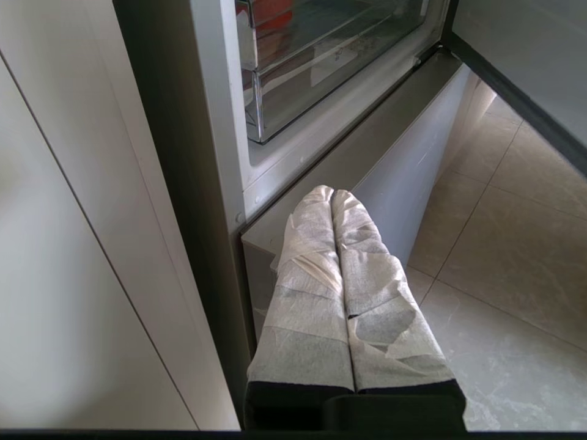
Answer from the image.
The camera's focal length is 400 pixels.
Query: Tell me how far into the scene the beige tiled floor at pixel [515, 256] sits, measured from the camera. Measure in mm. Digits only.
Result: 1367
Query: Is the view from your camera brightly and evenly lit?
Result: No, the lighting is rather dim and uneven, with a dark shadow in the gap beside the fridge.
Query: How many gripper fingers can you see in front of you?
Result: I can see two gripper fingers.
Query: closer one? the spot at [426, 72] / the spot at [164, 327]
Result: spot at [164, 327]
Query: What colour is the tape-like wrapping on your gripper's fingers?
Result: The wrapping on my gripper's fingers is off-white.
